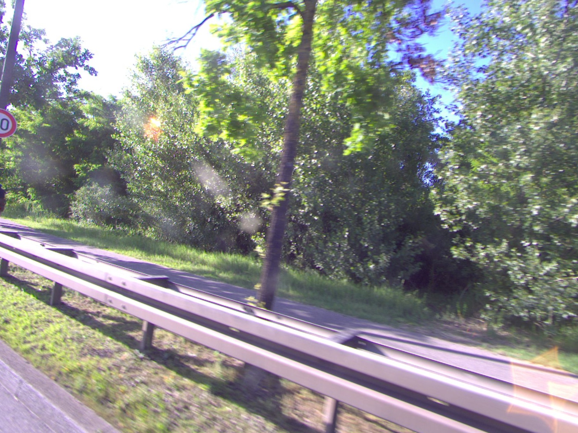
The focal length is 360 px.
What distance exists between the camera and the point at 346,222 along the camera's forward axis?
8.42 m

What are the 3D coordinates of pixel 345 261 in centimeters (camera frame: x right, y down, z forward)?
(141, 108, 879)

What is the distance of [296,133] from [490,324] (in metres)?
5.55

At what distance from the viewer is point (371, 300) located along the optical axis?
699 centimetres

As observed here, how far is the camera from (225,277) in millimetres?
8408

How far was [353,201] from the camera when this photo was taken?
9.29 meters

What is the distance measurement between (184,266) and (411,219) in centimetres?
692

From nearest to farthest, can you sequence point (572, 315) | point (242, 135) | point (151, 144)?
point (242, 135), point (572, 315), point (151, 144)

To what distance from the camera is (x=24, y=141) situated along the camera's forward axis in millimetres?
25491

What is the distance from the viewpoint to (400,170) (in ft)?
35.6

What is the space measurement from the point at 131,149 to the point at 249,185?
498 cm

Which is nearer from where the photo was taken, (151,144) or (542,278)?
(542,278)

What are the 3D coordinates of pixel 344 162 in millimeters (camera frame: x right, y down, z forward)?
(1614, -1513, 10396)

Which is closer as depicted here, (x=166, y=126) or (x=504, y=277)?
(x=504, y=277)

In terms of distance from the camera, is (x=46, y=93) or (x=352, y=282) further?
(x=46, y=93)

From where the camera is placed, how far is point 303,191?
8840 mm

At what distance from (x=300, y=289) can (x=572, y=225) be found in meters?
5.15

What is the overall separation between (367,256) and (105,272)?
5.89 m

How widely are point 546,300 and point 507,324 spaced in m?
0.80

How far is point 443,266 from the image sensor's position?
11.1 metres

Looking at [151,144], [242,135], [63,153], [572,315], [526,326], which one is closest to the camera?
[242,135]

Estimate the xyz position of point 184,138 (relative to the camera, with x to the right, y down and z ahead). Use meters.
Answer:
(-3.32, -2.39, 11.50)

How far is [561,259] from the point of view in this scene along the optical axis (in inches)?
265
